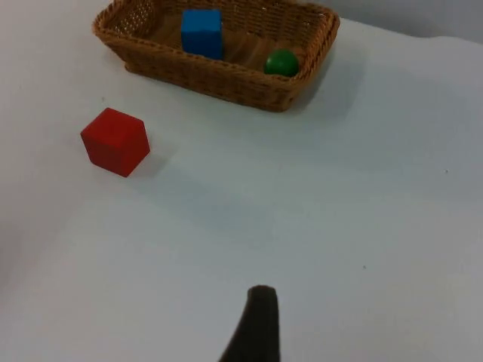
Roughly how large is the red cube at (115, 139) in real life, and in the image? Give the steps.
True size: about 6.7 cm
Edge pixels: (94, 120), (139, 162)
Apparent size = sqrt((139 - 94)^2 + (162 - 120)^2) = 62 px
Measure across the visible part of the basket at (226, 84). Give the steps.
True size: about 26.9 cm
Edge pixels: (118, 56), (326, 56)
Apparent size = 326 - 118 = 208 px
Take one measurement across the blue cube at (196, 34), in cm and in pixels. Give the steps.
True size: about 5.1 cm
Edge pixels: (181, 34), (221, 34)
Apparent size = 221 - 181 = 40 px
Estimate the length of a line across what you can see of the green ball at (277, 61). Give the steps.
True size: about 4.1 cm
Edge pixels: (266, 60), (298, 64)
Apparent size = sqrt((298 - 266)^2 + (64 - 60)^2) = 32 px
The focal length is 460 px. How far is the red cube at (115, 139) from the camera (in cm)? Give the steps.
Depth = focal length * true size / apparent size = 460 * 6.7 / 62 = 49.7 cm
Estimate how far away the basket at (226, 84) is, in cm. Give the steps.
Depth = focal length * true size / apparent size = 460 * 26.9 / 208 = 59.5 cm
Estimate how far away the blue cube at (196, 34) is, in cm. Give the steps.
Depth = focal length * true size / apparent size = 460 * 5.1 / 40 = 58.6 cm
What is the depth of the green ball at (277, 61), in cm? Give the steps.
Depth = focal length * true size / apparent size = 460 * 4.1 / 32 = 58.9 cm
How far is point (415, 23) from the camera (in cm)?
73.5
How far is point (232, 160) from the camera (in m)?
0.537
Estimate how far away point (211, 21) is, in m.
0.605
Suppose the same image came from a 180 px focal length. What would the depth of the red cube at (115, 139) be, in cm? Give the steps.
Depth = focal length * true size / apparent size = 180 * 6.7 / 62 = 19.5 cm
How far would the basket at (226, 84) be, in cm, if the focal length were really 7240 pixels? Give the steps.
Depth = focal length * true size / apparent size = 7240 * 26.9 / 208 = 936.3 cm
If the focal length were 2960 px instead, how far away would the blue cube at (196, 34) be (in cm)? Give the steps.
Depth = focal length * true size / apparent size = 2960 * 5.1 / 40 = 377.4 cm
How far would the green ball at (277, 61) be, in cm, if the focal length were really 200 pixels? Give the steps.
Depth = focal length * true size / apparent size = 200 * 4.1 / 32 = 25.6 cm
